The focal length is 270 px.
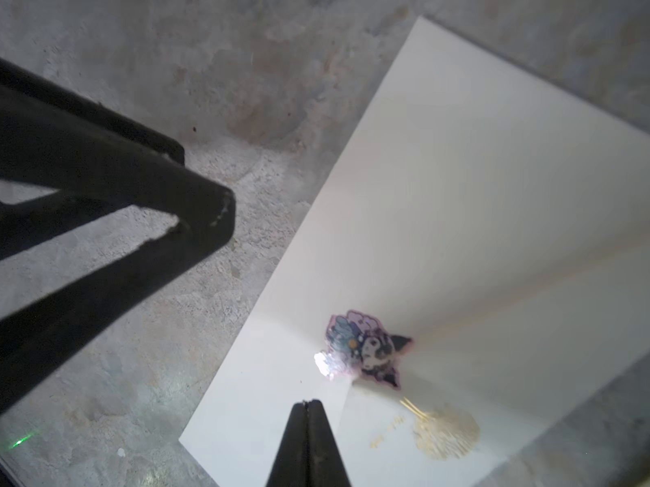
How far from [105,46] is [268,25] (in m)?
0.100

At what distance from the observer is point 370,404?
0.114 m

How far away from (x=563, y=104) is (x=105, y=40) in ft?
0.669

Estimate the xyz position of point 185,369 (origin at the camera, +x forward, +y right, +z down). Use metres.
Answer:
(0.147, -0.081, 0.068)

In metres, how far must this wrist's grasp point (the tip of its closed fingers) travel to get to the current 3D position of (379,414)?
0.041

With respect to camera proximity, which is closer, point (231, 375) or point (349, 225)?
point (349, 225)

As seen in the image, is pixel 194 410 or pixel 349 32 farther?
pixel 194 410

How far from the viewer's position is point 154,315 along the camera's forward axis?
0.496 ft

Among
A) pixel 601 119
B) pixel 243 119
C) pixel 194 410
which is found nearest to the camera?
pixel 601 119

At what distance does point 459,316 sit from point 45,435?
0.337 m

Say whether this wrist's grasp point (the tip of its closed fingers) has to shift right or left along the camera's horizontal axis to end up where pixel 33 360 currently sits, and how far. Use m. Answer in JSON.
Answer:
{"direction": "left", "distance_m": 0.047}

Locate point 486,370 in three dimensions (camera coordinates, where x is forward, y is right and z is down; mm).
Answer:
(101, 58, 43)

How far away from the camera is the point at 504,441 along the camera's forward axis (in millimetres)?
101

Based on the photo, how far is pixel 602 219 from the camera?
0.293 feet

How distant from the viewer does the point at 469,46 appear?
96 mm

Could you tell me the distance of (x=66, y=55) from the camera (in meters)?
0.153

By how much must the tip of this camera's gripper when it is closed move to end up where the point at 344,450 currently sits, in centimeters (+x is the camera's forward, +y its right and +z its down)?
(2.9, 1.8, 3.1)

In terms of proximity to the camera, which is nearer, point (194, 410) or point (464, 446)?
point (464, 446)

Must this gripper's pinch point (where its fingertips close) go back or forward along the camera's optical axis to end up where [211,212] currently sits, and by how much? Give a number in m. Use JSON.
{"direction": "back", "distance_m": 0.018}

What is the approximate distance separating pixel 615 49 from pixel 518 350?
86 millimetres

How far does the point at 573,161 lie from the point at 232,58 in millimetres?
130

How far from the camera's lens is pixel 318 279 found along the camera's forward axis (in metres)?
0.118

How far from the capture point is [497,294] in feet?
0.323

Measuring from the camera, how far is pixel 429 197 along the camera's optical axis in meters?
0.102

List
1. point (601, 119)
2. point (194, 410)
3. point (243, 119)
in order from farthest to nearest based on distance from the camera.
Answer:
point (194, 410), point (243, 119), point (601, 119)

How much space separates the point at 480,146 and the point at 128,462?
27.0cm

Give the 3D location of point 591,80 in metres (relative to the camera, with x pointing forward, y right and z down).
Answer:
(0.088, 0.075, -0.043)
